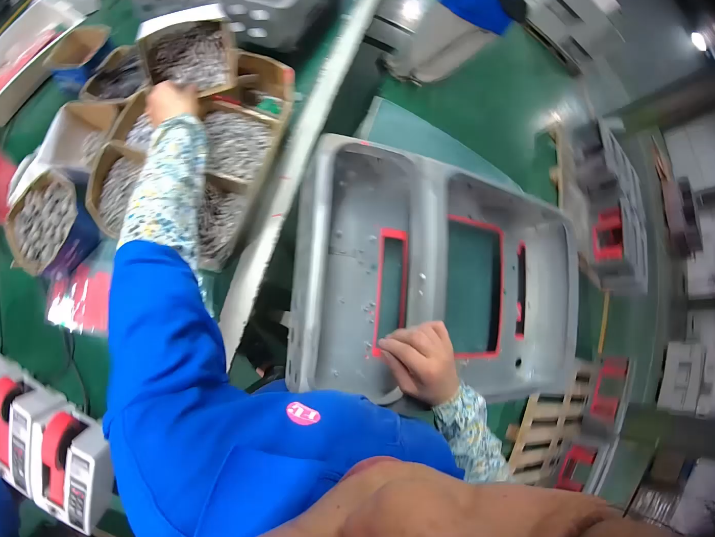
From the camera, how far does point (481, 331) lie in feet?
2.357

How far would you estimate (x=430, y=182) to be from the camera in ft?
1.501

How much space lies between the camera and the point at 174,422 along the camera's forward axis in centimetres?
15.1

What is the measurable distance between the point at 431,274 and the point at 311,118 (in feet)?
1.320

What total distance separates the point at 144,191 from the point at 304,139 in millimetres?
384

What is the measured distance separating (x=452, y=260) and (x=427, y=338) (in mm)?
386

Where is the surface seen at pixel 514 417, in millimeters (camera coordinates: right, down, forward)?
(1069, 941, 1712)

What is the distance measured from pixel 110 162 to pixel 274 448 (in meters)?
0.514

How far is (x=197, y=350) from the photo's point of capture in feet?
0.742

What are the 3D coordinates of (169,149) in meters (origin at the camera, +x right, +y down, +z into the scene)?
(-0.213, -0.143, 0.299)

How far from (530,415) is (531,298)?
1430mm

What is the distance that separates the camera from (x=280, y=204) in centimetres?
55.5

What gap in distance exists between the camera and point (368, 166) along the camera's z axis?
0.503 metres

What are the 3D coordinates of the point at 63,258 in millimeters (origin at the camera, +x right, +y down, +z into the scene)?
(-481, -22, 349)

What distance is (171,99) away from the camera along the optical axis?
32.8 centimetres

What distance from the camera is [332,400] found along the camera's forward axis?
30.2cm

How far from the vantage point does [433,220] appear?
0.450m
